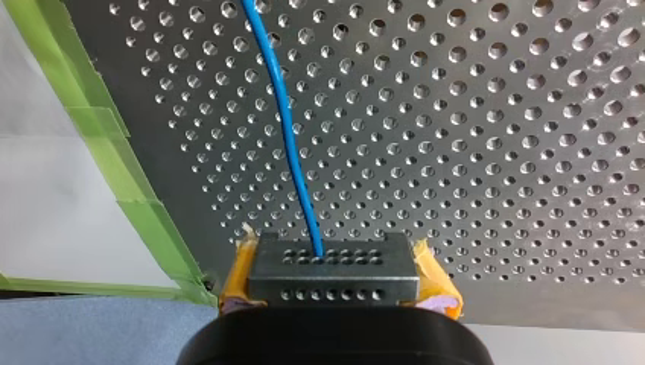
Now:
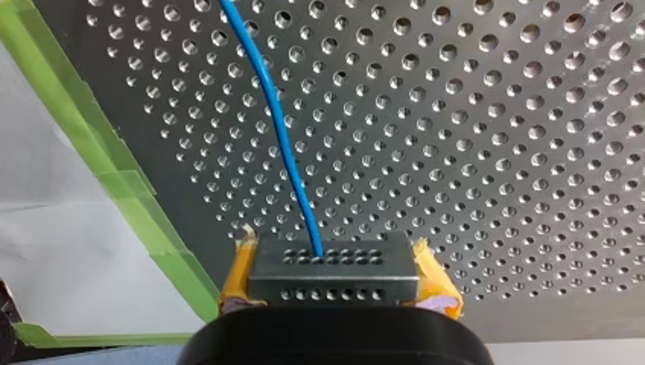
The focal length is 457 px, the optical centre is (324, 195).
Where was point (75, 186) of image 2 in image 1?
[42, 119]
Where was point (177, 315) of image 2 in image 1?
[140, 269]
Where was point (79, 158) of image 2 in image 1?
[50, 89]
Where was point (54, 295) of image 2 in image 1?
[10, 235]
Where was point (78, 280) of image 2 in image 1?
[38, 221]
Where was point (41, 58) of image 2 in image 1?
out of view
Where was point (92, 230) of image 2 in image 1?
[57, 169]
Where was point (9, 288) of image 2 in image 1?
out of view
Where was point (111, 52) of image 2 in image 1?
out of view
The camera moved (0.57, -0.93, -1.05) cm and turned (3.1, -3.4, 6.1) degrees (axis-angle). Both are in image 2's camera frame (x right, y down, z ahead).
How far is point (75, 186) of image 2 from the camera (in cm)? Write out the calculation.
Match in image 1: (42, 119)
Lens distortion: small
With the camera's turn undone = (42, 119) rotated by (-3.1, 3.4, -6.1) degrees = (75, 174)
Parallax in y = 174 − 186 = -12 px
Pixels from centre = 174 − 195 = -21 px
Depth = (focal length × move down − pixels from centre × move ahead) / parallax = (457 × (-0.93) − (-21) × (-1.05)) / (-12) = (-425.01 − 22.05) / (-12) = -447.06 / (-12) = 37.3 cm
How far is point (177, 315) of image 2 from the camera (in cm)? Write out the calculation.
Match in image 1: (140, 269)
Lens distortion: small
With the camera's turn undone = (140, 269) rotated by (-3.1, 3.4, -6.1) degrees = (179, 310)
Parallax in y = 310 − 315 = -5 px, too small to triangulate
Depth ≈ 48.5 cm
